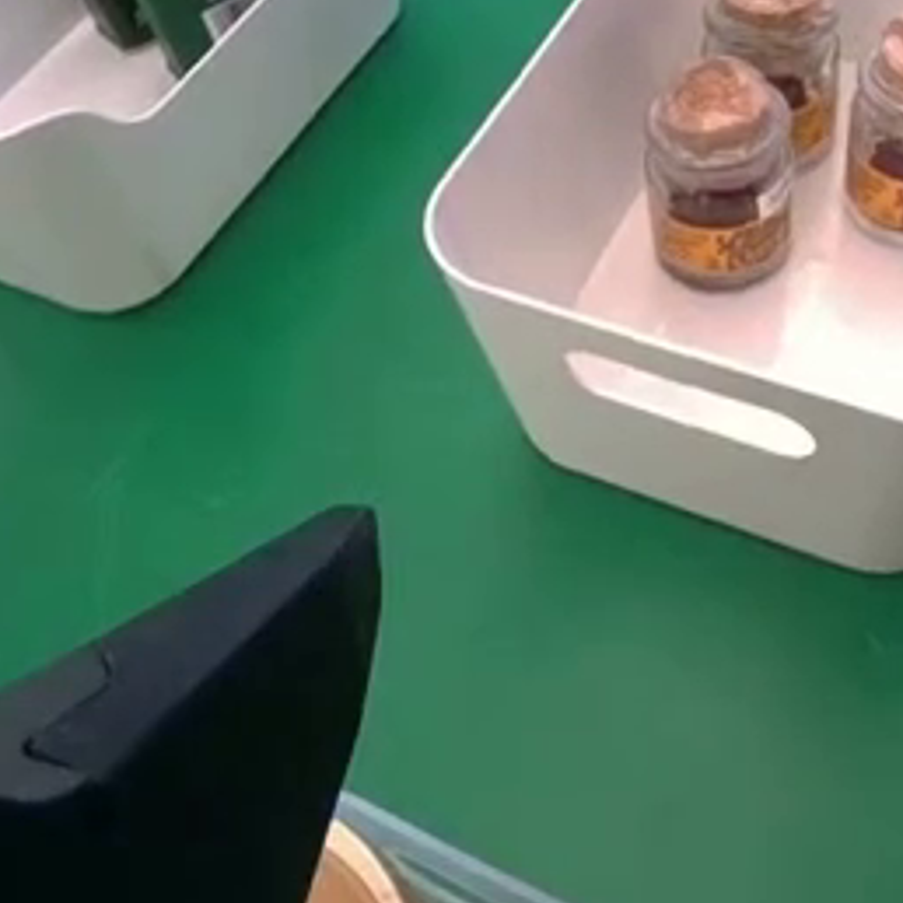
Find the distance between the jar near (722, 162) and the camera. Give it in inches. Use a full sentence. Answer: The jar near (722, 162) is at a depth of 11.7 in.
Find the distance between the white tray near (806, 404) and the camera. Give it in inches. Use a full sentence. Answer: The white tray near (806, 404) is at a depth of 8.8 in.
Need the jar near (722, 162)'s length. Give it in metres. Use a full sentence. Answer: The longest measurement of the jar near (722, 162) is around 0.064 m.
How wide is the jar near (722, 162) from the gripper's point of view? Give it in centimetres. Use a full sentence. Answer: The width of the jar near (722, 162) is 4.0 cm.
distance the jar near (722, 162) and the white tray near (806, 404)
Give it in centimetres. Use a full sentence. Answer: Measured in 3D, the distance from the jar near (722, 162) to the white tray near (806, 404) is 9.6 cm.
